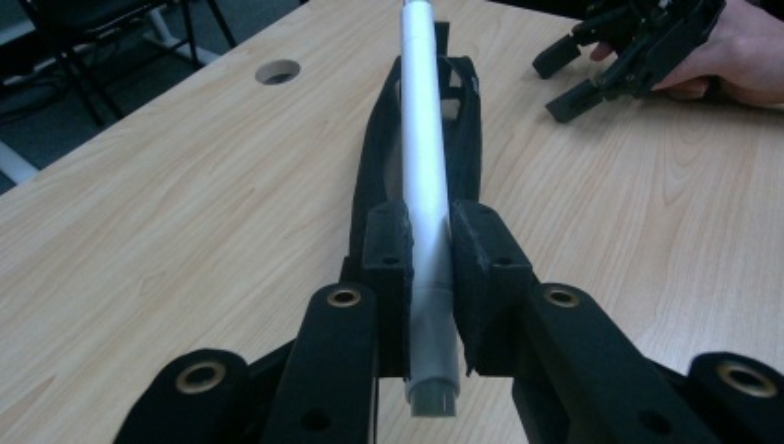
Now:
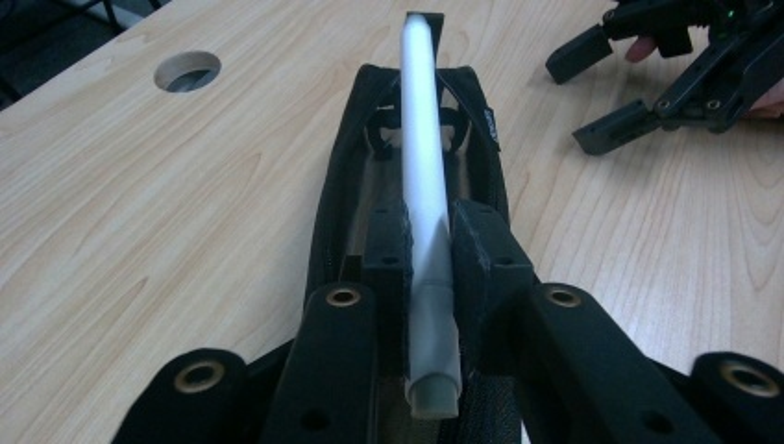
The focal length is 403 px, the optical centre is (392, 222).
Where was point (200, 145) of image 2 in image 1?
[287, 115]
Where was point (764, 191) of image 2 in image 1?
[686, 146]
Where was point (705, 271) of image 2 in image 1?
[632, 192]
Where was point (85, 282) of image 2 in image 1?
[216, 189]
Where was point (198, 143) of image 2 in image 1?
[285, 114]
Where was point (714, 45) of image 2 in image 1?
[635, 41]
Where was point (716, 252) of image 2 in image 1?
[642, 182]
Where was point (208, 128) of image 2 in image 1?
[292, 106]
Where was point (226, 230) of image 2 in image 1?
[304, 163]
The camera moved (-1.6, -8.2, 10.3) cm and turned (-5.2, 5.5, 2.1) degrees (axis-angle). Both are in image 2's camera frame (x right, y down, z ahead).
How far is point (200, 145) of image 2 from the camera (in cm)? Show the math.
In image 1: (287, 115)
Lens distortion: small
With the camera's turn undone = (287, 115) rotated by (5.2, -5.5, -2.1) degrees = (236, 76)
Parallax in y = 76 - 145 = -69 px
Pixels from centre = 76 - 222 = -146 px
Depth = (focal length * move down - pixels from centre * move ahead) / parallax = (403 * (-8.2) - (-146) * 10.3) / (-69) = (-3304.6 - (-1503.8)) / (-69) = -1800.8 / (-69) = 26.1 cm
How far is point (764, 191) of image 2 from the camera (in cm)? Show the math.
In image 1: (686, 146)
Lens distortion: small
With the camera's turn undone = (686, 146) rotated by (5.2, -5.5, -2.1) degrees = (633, 104)
Parallax in x = 633 - 764 = -131 px
Pixels from centre = 633 - 392 = 241 px
Depth = (focal length * move right - pixels from centre * move ahead) / parallax = (403 * (-1.6) - 241 * 10.3) / (-131) = (-644.8 - 2482.3) / (-131) = -3127.1 / (-131) = 23.9 cm
